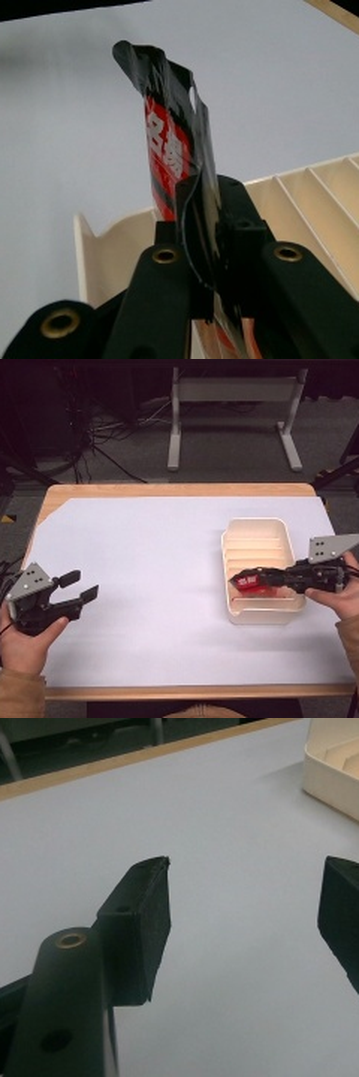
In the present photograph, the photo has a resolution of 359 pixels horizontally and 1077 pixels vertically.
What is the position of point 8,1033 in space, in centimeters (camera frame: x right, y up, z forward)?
(-3.4, -2.8, 7.1)

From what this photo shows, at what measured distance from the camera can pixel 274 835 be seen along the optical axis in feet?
1.11

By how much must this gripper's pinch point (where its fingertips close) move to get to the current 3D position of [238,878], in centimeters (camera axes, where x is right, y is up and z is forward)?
(3.5, 1.3, 18.9)

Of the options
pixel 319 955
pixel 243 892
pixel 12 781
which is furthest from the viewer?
pixel 12 781

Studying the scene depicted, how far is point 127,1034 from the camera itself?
0.669ft

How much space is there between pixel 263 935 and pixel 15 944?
185mm

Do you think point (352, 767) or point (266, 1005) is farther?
point (352, 767)

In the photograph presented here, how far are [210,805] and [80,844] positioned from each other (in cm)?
15.2

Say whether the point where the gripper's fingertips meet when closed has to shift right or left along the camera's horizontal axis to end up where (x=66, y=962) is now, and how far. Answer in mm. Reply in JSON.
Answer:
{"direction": "left", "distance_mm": 44}

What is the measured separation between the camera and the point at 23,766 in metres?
1.88

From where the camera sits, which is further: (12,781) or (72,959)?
(12,781)

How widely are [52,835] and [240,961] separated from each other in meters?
0.23

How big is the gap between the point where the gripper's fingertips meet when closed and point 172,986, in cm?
13.7

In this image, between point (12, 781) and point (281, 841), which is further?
point (12, 781)

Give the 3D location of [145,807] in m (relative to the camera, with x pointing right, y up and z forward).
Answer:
(-0.037, 0.104, 0.382)

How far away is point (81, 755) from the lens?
1.98 meters

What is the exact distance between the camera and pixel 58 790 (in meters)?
0.41

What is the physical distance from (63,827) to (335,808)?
30.6cm

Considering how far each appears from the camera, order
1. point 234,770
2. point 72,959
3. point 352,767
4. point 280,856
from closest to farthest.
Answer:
1. point 72,959
2. point 280,856
3. point 352,767
4. point 234,770

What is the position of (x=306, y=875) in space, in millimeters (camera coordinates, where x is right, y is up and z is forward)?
(120, 21, 294)

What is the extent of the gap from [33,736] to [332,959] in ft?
5.71

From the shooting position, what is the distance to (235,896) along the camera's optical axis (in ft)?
0.92

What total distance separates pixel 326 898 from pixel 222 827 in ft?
0.85

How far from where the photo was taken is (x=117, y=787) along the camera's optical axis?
416 mm

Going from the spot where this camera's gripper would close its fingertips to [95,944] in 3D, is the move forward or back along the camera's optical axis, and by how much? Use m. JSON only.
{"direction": "back", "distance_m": 0.027}

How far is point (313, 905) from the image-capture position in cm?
26.9

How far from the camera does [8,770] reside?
1731 millimetres
